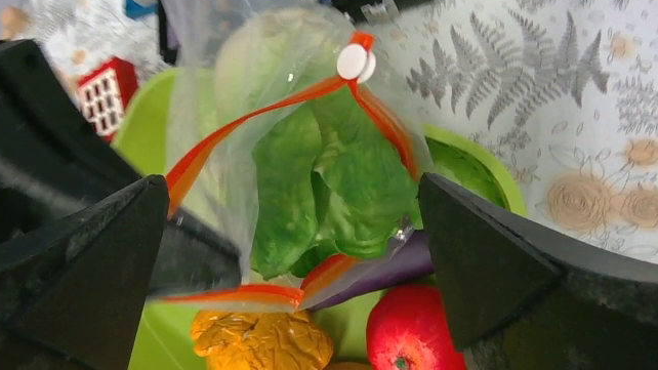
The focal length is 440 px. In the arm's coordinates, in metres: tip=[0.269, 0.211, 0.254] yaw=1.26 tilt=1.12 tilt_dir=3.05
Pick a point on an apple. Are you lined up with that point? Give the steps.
Apple: pixel (409, 343)
Going straight down, the gripper lands at: (353, 193)
Error right in the image ≈ -0.001 m
Error up in the image ≈ -0.093 m
Image right, in the arm's axes = (cos(yaw), sin(yaw)) = (cos(1.26), sin(1.26)) = (0.306, 0.952)
Image up, in the arm's axes = (-sin(yaw), cos(yaw)) = (-0.952, 0.306)
Move = error right × image right + error up × image up = -0.001 × (0.306, 0.952) + (-0.093) × (-0.952, 0.306) = (0.088, -0.029) m
Goal = tip + move = (0.269, 0.211) + (0.088, -0.029) = (0.357, 0.182) m
Distance to move = √(0.088² + (-0.029)²) = 0.093 m
Lined up (within 0.02 m)? 0.093 ≥ 0.02, so no
